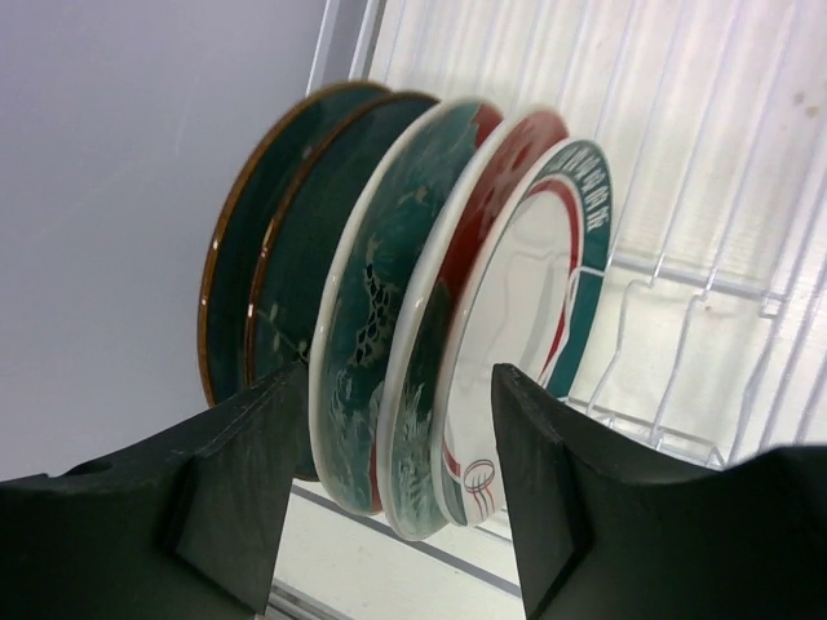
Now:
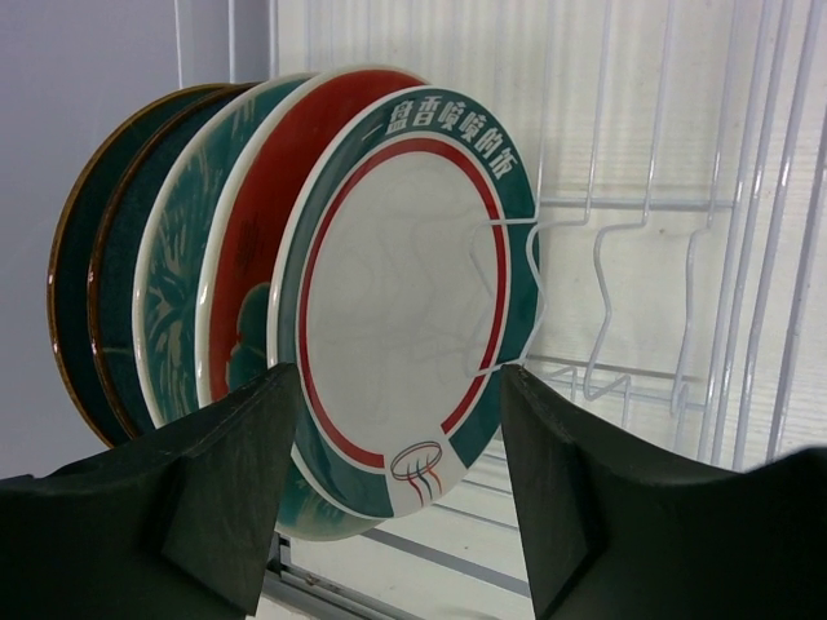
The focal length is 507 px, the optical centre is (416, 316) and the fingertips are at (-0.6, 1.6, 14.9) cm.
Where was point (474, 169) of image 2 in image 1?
[576, 219]
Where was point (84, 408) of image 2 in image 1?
[208, 375]
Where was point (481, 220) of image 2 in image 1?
[563, 263]
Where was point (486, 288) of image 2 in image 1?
[547, 328]
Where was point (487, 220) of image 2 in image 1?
[568, 264]
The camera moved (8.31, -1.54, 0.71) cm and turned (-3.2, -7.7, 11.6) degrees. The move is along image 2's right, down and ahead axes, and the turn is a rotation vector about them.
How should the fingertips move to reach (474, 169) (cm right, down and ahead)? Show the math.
Same point in image 1: (576, 219)
Lens distortion: small
Without the rotation = (576, 219) rotated by (3.2, 7.7, -11.6) degrees = (629, 144)
Shift in x = 629 - 474 = 155 px
Pixels from centre = 629 - 416 = 213 px
Depth = (focal length · move right - pixels from centre · move ahead) / shift = (507 · 8.31 - 213 · 0.71) / 155 = (4213.17 - 151.23) / 155 = 4061.94 / 155 = 26.2 cm
Right of the camera = (x - centre x) · depth / focal length = (474 - 416) · 26.2 / 507 = 3.0 cm
Down from the camera = (y - centre y) · depth / focal length = (169 - 316) · 26.2 / 507 = -7.6 cm
Offset = (right, down, depth) - fingertips = (3.0, -7.6, 26.2) - (-0.6, 1.6, 14.9) = (3.6, -9.2, 11.3) cm
Between the fingers? no
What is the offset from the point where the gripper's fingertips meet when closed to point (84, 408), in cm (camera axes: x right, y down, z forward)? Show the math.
Same point in image 1: (208, 375)
Lens distortion: small
Without the rotation = (208, 375) rotated by (3.2, 7.7, -11.6) degrees = (297, 377)
Shift in x = 297 - 84 = 213 px
Pixels from centre = 297 - 416 = -119 px
Depth = (focal length · move right - pixels from centre · move ahead) / shift = (507 · 8.31 - (-119) · 0.71) / 213 = (4213.17 - (-84.49)) / 213 = 4297.66 / 213 = 20.2 cm
Right of the camera ≈ -13.5 cm
Down from the camera ≈ 3.7 cm
Offset = (right, down, depth) - fingertips = (-13.5, 3.7, 20.2) - (-0.6, 1.6, 14.9) = (-12.9, 2.1, 5.3) cm
Between the fingers? no
